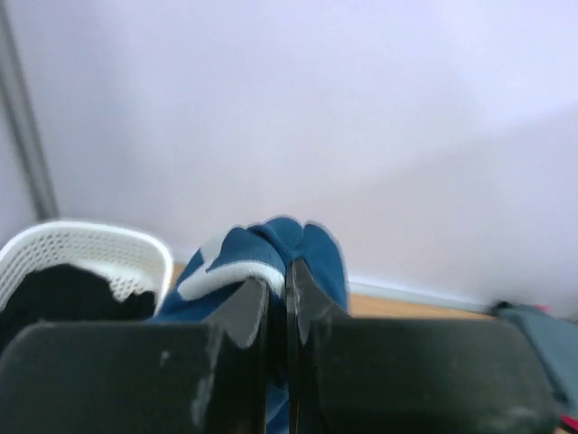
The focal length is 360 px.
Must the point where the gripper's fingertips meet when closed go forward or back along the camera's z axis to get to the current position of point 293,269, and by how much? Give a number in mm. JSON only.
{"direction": "back", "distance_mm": 24}

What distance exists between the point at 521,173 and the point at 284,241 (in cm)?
55.6

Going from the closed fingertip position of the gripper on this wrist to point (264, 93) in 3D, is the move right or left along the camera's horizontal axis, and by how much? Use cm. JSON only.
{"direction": "left", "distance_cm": 3.0}

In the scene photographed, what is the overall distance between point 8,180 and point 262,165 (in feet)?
1.193

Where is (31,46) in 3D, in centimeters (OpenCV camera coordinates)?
(-30.8, -20.5, 41.8)

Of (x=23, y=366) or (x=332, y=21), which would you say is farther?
(x=332, y=21)

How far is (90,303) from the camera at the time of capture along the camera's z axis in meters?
0.539

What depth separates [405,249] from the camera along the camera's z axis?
68.9 cm

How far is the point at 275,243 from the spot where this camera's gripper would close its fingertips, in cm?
1.0

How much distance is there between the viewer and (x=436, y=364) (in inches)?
1.24

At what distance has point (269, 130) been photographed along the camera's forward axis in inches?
19.77

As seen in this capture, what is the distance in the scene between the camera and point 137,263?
60.9 cm

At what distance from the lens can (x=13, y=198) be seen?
526 mm

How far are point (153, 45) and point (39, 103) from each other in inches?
7.41

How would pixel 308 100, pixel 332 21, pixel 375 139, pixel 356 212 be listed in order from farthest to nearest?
pixel 356 212 > pixel 375 139 > pixel 308 100 > pixel 332 21

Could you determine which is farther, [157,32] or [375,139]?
[375,139]

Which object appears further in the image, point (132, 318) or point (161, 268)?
point (161, 268)

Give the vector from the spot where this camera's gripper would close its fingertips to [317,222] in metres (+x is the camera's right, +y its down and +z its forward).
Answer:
(0.053, -0.011, 0.486)

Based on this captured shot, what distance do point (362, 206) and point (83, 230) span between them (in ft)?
1.523

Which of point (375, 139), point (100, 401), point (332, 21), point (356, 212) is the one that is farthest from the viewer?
point (356, 212)

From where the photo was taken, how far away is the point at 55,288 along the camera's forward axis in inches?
21.20

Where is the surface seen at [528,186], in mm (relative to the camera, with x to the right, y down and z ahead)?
(392, -53, 575)

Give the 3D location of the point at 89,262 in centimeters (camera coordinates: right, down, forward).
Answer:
(-34.6, 7.5, 60.9)

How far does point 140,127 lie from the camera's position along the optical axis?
19.57 inches

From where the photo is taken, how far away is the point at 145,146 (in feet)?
1.709

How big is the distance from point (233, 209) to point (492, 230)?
475mm

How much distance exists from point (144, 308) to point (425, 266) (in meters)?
0.540
